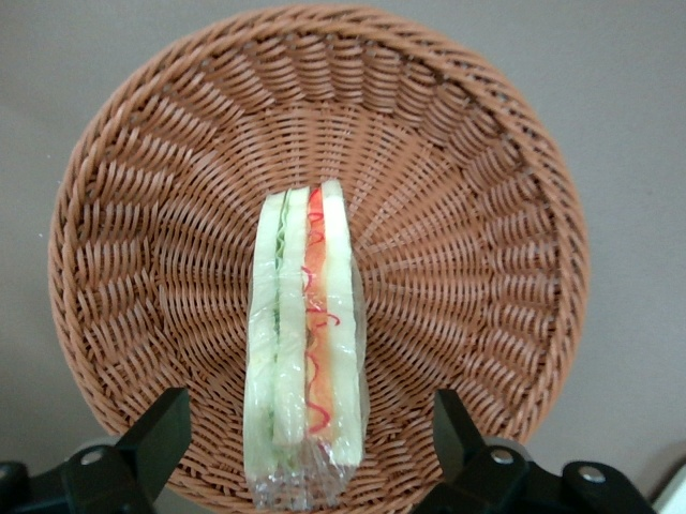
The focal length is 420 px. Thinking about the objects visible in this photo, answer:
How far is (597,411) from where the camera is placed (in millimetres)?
290

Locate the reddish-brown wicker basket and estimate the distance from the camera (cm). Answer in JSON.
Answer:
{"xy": [481, 203], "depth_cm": 25.6}

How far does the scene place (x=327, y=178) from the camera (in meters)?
0.255

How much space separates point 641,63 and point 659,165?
0.211 feet

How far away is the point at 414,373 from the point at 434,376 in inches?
0.54

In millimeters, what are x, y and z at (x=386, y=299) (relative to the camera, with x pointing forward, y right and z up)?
(265, 26, -23)

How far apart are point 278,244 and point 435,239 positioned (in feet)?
0.333

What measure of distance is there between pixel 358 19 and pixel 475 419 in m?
0.231

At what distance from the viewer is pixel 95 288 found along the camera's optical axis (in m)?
0.242

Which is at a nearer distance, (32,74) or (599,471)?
(599,471)

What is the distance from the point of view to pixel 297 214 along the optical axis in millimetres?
216

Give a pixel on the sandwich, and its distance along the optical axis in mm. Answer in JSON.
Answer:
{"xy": [306, 344], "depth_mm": 179}

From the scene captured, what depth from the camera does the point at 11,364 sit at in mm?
289

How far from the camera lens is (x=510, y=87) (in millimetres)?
206

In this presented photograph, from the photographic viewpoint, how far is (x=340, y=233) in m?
0.210

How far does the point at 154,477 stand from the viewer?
121 millimetres

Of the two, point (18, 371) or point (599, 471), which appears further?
point (18, 371)

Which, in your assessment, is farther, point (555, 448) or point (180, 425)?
point (555, 448)

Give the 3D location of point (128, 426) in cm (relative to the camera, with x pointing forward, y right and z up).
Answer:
(24.2, -12.8, -9.6)
